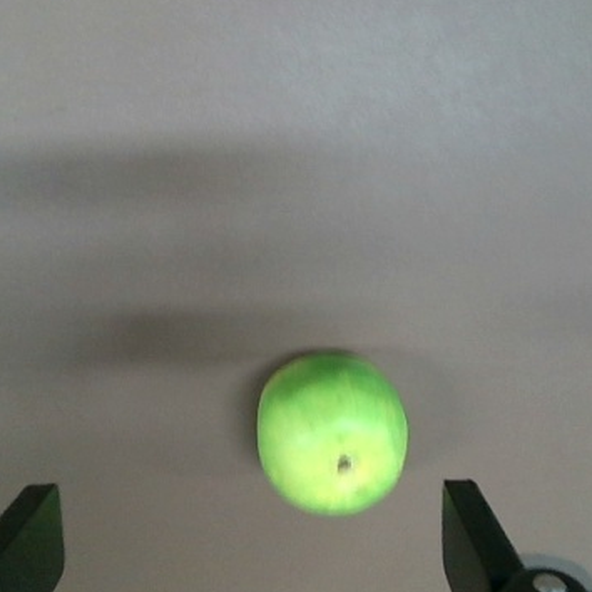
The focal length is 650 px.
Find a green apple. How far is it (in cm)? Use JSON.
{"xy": [333, 432], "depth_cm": 31.1}
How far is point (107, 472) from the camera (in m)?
0.385
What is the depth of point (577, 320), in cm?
36.6
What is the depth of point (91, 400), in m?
0.375
